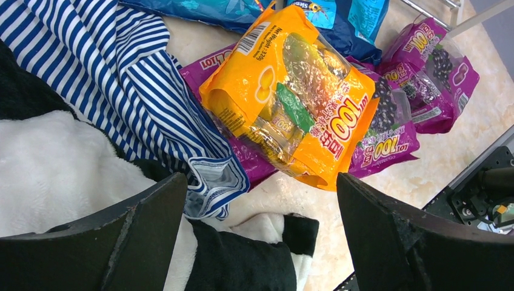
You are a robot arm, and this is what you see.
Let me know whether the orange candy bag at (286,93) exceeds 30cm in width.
Nope
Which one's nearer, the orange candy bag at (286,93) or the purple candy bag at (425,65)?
The orange candy bag
